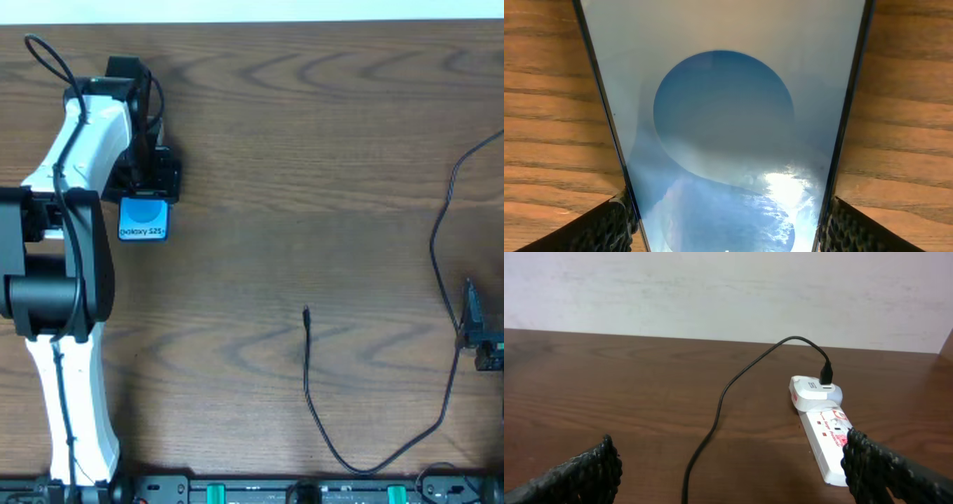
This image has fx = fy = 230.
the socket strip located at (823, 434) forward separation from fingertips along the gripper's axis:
16.9 cm
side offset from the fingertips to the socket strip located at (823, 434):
Right by 12.7 cm
